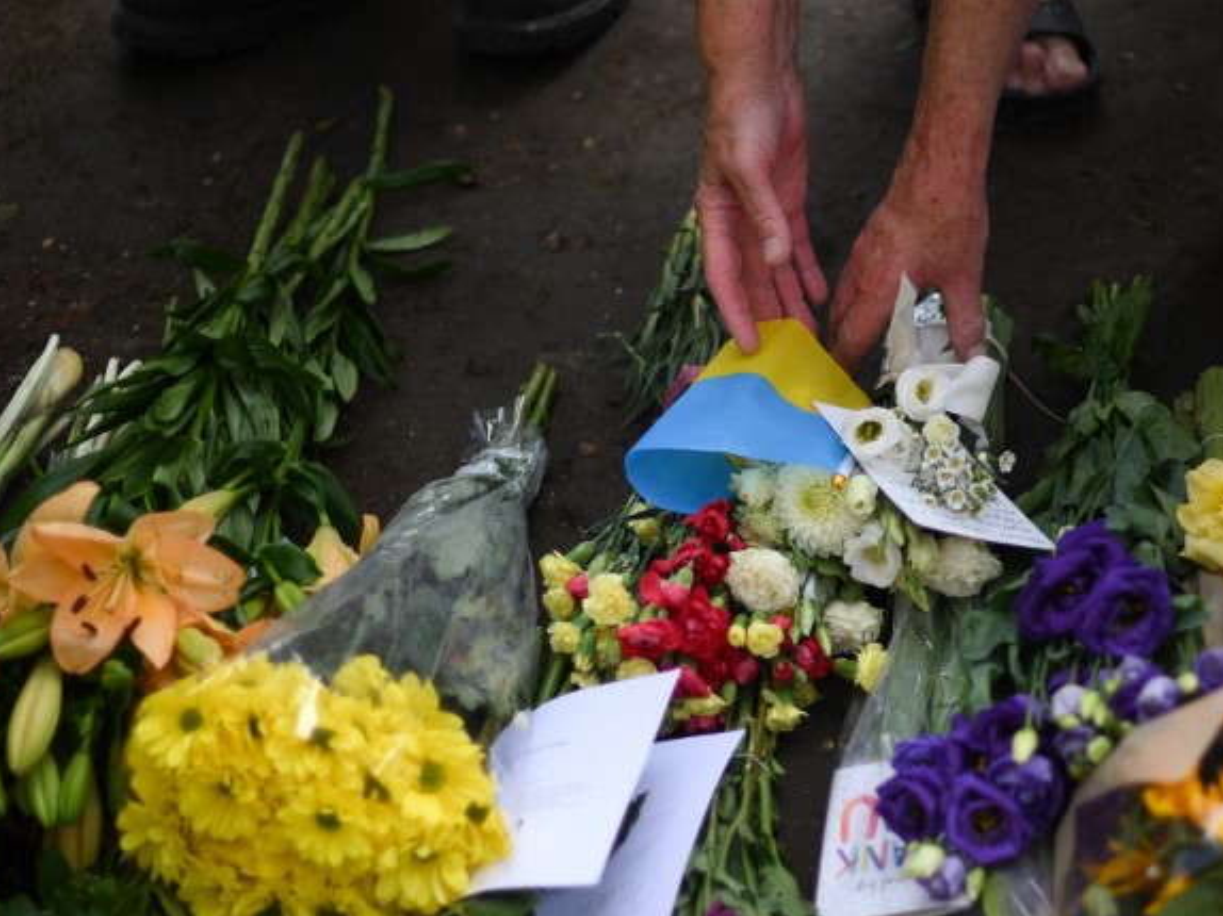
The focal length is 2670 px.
Tell me which of the spot at 422,416 and the florist paper wrap at 442,582 is more distant from the lens.
a) the spot at 422,416
b) the florist paper wrap at 442,582
a

how far away is the blue and yellow paper cone at 742,418 from the camera in this shot
a) 2.83 m
b) 1.58 m
b

Judging by depth only, is the spot at 516,322 nearer to the viewer than the handwritten note at 642,855?
a) Yes
b) No
b

Quick one: depth of the spot at 124,484?
a) 3.33 m
b) 1.63 m
b

